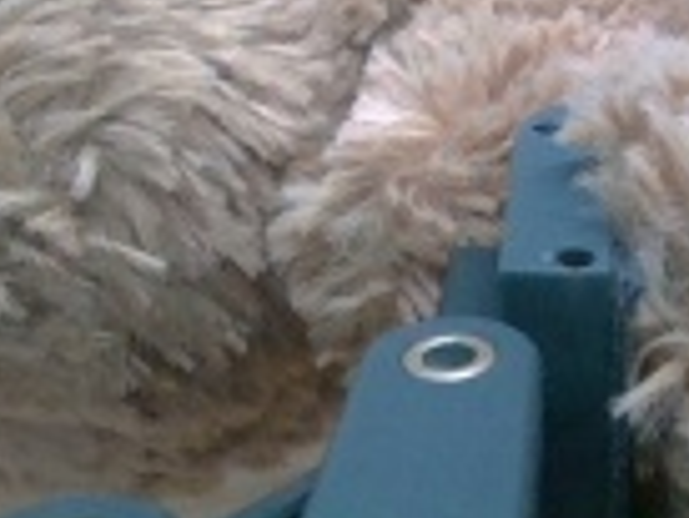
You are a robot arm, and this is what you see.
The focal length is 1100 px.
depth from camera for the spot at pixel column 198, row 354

5.2 in

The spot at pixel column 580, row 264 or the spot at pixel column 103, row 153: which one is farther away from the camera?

the spot at pixel column 103, row 153

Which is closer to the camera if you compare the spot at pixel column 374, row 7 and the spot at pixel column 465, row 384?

the spot at pixel column 465, row 384

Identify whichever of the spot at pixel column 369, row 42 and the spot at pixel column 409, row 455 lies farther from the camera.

the spot at pixel column 369, row 42

